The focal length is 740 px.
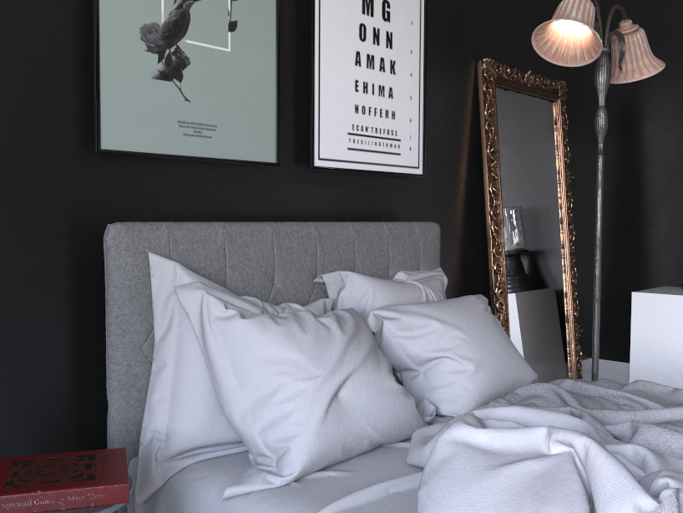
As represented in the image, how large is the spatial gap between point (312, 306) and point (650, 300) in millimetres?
2475

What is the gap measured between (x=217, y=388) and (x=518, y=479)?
0.96 meters

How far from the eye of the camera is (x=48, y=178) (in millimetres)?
2301

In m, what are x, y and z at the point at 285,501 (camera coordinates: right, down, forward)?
(-0.15, 0.64, 1.92)

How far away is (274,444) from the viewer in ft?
6.85

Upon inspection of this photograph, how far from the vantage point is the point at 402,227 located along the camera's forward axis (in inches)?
133

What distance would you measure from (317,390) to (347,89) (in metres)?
1.55

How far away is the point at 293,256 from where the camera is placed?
286 centimetres

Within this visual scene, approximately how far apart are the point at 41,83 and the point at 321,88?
1192 mm

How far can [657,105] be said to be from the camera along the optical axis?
492 cm

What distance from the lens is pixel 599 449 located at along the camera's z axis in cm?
165

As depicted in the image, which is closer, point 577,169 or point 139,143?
point 139,143

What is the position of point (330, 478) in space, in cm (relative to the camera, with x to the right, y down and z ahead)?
(-3, 62, 208)

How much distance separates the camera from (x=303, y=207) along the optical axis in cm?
312

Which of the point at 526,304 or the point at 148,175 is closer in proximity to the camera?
the point at 148,175

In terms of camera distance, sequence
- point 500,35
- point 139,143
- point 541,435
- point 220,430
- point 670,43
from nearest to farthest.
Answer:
point 541,435, point 220,430, point 139,143, point 500,35, point 670,43

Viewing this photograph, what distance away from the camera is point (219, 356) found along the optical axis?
2225 millimetres

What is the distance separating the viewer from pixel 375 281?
2995 millimetres

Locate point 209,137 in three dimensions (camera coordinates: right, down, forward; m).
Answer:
(-0.48, -0.43, 2.69)

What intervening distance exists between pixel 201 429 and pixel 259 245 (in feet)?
2.48

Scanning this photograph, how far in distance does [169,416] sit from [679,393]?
178 centimetres

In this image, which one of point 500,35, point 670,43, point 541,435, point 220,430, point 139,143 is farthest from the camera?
point 670,43
